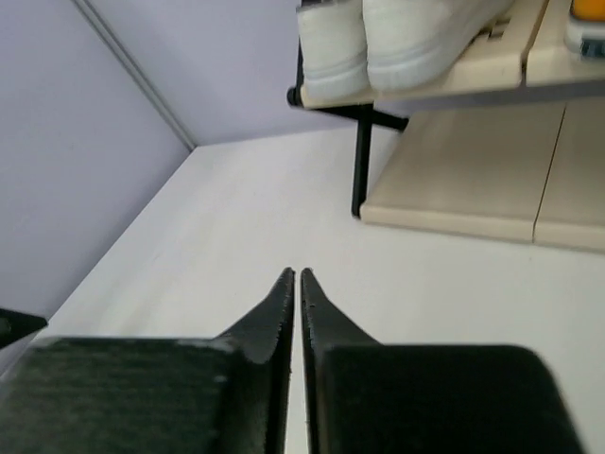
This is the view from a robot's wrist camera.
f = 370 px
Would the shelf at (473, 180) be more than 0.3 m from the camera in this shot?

Yep

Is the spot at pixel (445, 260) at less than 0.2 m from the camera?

Nope

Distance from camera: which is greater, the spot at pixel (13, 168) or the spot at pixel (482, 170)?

spot at pixel (13, 168)

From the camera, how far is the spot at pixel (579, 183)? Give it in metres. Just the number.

0.422

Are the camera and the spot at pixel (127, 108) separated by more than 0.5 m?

Yep

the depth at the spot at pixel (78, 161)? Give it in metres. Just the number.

0.849

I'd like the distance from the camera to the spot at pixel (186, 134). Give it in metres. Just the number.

1.060

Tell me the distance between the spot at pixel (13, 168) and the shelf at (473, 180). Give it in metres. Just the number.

0.862

